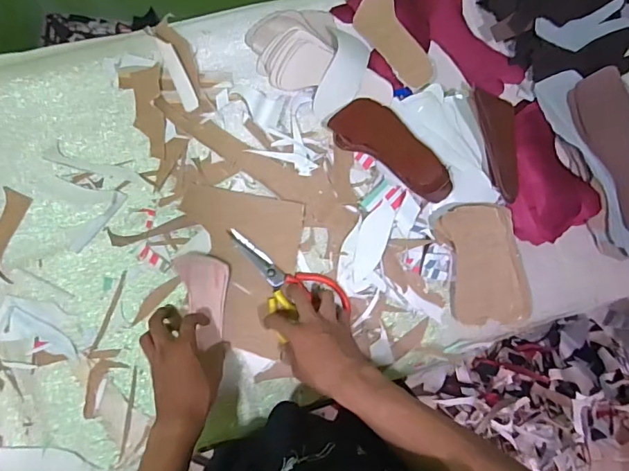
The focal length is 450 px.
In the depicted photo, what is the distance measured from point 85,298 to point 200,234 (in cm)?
18.0

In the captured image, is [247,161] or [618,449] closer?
[247,161]

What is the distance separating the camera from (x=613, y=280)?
2.285 ft

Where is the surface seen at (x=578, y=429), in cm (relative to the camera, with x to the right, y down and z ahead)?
(83.5, 61.3, 141.3)

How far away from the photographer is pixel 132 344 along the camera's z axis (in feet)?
2.039

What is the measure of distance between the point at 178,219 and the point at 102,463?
0.342 meters

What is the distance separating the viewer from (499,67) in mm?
711

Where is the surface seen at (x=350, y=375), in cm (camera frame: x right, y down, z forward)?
(4.1, 16.0, 51.2)

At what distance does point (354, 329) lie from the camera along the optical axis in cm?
65.2

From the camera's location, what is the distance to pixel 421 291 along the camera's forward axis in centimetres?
66.4

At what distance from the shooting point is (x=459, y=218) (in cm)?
62.6

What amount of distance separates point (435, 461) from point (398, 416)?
59 millimetres

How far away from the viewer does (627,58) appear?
696 millimetres

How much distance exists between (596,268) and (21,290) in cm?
85.0

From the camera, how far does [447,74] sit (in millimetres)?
714

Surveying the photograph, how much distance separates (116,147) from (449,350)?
57.0 cm

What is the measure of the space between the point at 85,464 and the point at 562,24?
36.18 inches

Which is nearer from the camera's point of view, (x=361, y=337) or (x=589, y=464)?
(x=361, y=337)

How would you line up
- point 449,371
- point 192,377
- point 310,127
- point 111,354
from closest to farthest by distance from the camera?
point 192,377
point 111,354
point 310,127
point 449,371

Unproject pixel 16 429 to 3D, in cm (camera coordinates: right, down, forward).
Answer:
(-39.4, 25.6, 58.9)

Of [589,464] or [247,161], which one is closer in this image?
[247,161]

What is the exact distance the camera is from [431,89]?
680 millimetres

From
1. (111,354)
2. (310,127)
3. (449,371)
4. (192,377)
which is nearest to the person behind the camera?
(192,377)
